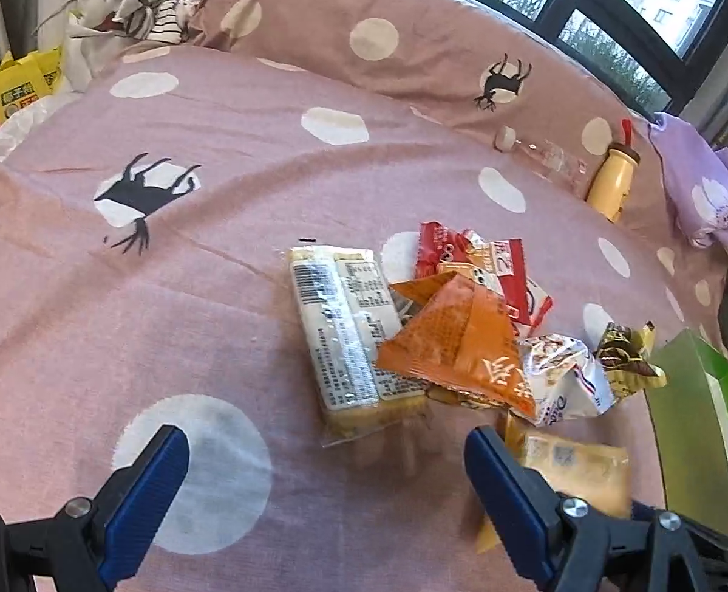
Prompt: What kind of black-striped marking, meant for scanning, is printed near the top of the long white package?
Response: Barcode

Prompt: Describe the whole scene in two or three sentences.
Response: Several wrapped snacks in white, orange, red and gold packaging lie together on a pinkish cloth with pale spots and dark animal figures. Two gripper fingers reach in from the bottom, and a green box stands at the right edge. Farther back are a yellow bottle, a clear bottle, some purple fabric and a window.

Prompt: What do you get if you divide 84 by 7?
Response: Twelve

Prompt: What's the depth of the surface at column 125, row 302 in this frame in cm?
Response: The scene depth at the surface at column 125, row 302 is 16.1 cm.

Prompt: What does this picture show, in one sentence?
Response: A robot gripper is positioned over a small pile of packaged snacks on a pinkish patterned cloth.

